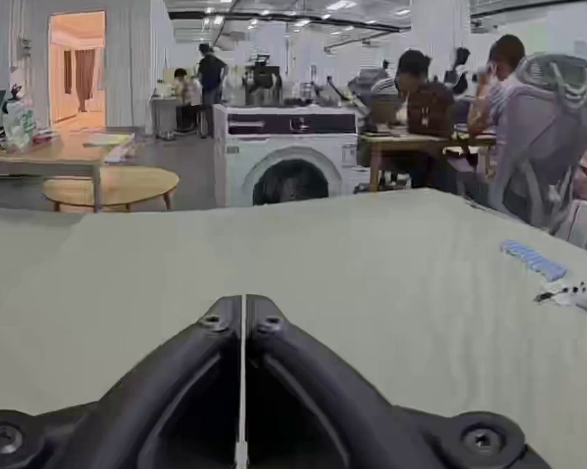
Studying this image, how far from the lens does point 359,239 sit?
90.3 cm

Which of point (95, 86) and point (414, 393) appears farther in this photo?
point (95, 86)

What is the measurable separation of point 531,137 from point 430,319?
991 millimetres

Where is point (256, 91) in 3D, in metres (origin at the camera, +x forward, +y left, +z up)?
(2.427, 0.270, 1.076)

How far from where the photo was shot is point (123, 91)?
5.068 m

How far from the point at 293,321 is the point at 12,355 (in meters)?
0.448

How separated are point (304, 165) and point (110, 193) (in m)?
0.943

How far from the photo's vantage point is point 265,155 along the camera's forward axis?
1380mm

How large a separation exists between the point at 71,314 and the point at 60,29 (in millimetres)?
6442

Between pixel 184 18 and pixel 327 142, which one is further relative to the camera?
pixel 184 18

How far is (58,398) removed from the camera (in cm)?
35.1

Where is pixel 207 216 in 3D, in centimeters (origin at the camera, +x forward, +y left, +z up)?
(102.6, 25.9, 5.1)

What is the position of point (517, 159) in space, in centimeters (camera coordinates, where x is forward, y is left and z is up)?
(121.3, -92.0, 24.2)

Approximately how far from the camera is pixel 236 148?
1.332 meters

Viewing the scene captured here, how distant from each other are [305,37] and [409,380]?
8.061 metres

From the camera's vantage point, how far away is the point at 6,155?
837mm

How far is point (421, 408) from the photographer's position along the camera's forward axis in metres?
0.414

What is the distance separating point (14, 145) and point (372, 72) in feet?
8.164

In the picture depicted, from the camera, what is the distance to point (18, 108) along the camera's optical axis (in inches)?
32.62

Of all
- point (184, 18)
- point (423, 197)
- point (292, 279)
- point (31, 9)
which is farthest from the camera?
point (184, 18)

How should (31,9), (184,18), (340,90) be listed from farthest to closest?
(184,18), (31,9), (340,90)

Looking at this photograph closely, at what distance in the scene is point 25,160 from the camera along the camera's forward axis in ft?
2.798

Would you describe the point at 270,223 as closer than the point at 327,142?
Yes
